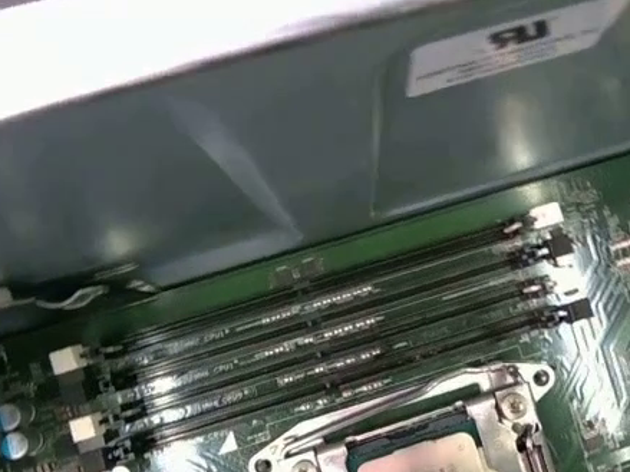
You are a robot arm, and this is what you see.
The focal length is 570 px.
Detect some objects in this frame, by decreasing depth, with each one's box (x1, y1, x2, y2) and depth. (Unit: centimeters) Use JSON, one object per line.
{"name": "metal screw", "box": [501, 393, 527, 420], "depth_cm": 18.3}
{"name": "cylindrical capacitor", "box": [0, 432, 43, 461], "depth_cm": 17.0}

